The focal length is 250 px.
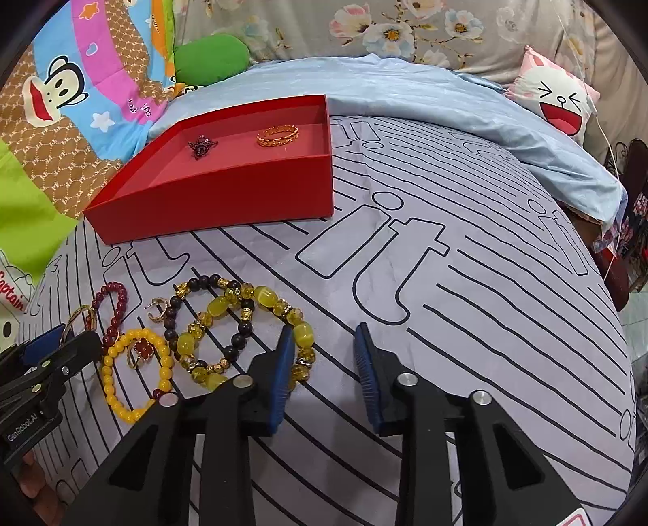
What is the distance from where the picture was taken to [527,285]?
134 mm

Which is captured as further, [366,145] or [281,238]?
[366,145]

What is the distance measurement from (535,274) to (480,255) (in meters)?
0.051

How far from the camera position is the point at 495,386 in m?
0.100

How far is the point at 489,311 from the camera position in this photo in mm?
127

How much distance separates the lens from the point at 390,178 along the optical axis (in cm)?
21.6

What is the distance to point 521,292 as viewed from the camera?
13.2 centimetres

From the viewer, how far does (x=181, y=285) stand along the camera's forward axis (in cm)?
14.7

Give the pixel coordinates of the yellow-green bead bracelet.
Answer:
(243, 324)

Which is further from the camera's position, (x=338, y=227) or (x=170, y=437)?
(x=338, y=227)

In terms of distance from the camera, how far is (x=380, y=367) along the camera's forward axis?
8.6 cm

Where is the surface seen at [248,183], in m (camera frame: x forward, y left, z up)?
(0.152, 0.050, 0.059)

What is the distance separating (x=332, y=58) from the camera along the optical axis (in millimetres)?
740

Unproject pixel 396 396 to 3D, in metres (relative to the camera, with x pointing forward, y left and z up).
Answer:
(0.072, -0.023, -0.040)

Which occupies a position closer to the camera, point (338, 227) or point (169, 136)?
point (338, 227)

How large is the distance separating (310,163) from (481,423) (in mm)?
153

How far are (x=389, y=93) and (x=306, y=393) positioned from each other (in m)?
0.468

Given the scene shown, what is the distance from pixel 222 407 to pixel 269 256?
0.113 meters
